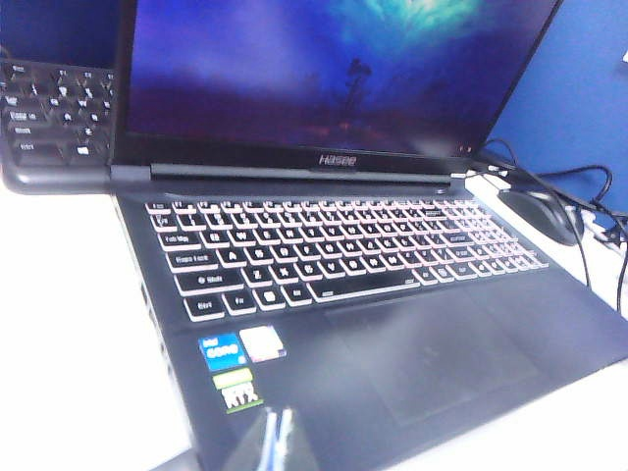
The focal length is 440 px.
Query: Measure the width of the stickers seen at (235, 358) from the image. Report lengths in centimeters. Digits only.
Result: 1.9
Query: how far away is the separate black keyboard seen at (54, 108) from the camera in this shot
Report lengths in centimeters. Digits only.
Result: 33.3
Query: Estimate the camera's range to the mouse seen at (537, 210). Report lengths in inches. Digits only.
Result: 19.9
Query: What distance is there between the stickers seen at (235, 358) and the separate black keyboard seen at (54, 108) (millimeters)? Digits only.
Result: 251
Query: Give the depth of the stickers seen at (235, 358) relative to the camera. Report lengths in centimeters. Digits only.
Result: 21.5
